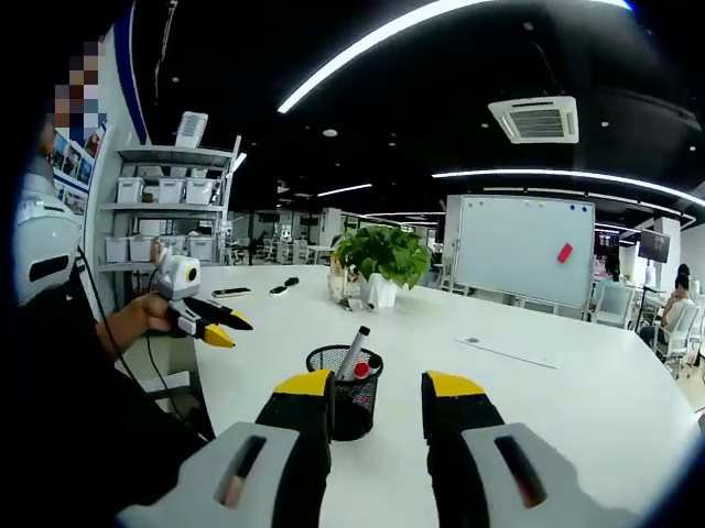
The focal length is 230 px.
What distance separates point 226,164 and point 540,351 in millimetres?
3040

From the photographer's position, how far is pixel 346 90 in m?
2.125

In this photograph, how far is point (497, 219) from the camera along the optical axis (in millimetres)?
1249

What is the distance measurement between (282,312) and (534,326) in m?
0.879

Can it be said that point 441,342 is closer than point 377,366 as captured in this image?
No

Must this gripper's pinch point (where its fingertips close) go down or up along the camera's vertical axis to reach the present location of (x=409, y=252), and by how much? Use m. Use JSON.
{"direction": "up", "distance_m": 0.109}

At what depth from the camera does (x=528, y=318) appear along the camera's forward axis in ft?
2.528

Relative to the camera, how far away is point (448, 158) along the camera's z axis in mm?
3566

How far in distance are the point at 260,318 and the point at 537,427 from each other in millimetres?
682

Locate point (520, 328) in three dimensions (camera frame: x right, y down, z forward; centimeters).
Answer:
(51.9, 20.7, 65.9)

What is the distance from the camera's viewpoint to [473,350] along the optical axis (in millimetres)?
505

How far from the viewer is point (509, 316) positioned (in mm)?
808

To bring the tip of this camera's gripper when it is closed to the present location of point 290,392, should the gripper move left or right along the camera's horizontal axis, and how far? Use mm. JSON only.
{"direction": "left", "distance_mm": 44}

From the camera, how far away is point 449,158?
3532mm

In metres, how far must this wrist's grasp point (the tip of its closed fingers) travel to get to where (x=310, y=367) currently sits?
0.142

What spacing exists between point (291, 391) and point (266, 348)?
0.416 m

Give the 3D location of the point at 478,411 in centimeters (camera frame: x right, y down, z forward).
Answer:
(3.9, 5.2, 6.5)

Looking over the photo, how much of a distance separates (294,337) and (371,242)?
0.421 meters

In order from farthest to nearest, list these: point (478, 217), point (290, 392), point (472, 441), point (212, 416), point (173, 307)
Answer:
point (478, 217), point (173, 307), point (212, 416), point (290, 392), point (472, 441)

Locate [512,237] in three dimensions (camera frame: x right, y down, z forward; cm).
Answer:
(84.5, -18.5, 118.0)

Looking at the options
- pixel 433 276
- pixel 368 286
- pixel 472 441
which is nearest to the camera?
pixel 472 441

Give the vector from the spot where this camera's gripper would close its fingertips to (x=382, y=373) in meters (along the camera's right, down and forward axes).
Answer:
(0.013, 0.139, 0.269)

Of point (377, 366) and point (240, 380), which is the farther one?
point (240, 380)

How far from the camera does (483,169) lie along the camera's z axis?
3.633m

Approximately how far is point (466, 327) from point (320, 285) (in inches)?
29.78

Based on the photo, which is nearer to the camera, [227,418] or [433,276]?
[227,418]

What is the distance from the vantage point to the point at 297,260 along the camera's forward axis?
18.777 feet
